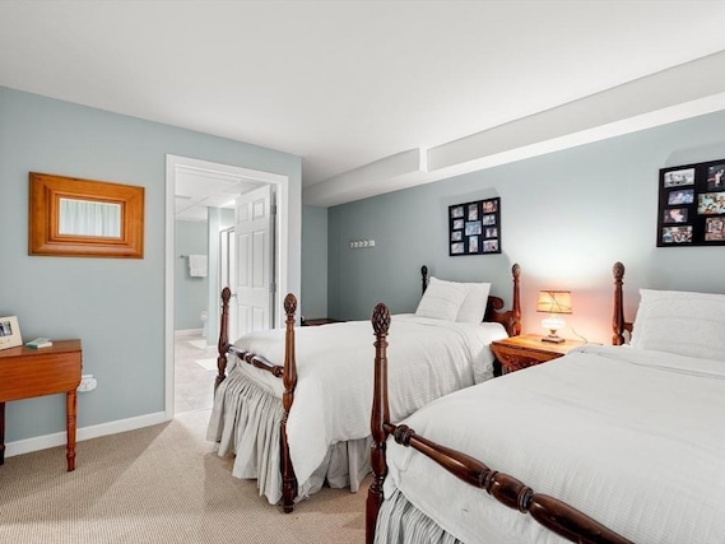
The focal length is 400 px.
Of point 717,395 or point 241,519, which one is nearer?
point 717,395

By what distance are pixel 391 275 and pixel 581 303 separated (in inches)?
90.4

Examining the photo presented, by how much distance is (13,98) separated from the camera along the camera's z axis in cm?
274

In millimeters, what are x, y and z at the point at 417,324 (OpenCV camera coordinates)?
(466, 441, 3330)

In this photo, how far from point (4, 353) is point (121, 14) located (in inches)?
79.7

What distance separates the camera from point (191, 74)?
2.51m

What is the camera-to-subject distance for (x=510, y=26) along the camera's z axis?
6.51 ft

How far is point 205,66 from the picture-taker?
2422 mm

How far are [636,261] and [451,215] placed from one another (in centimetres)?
180

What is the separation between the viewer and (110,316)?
310 centimetres

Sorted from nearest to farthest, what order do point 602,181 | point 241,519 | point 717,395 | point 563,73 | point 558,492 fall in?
point 558,492
point 717,395
point 241,519
point 563,73
point 602,181

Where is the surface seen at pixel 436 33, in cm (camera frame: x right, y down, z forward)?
(39, -125, 207)

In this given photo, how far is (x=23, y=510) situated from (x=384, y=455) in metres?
2.01

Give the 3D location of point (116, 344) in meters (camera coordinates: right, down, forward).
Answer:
(-1.90, 0.56, 3.12)

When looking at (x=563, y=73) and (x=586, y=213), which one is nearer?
(x=563, y=73)

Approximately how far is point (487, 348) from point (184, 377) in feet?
11.4

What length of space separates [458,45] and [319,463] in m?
2.33

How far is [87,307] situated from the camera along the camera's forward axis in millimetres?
3006

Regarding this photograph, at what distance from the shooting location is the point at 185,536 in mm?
1866

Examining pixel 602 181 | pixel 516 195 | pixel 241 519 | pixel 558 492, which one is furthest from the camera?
pixel 516 195

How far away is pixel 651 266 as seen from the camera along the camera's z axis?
108 inches

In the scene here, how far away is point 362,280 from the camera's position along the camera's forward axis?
5.41 m
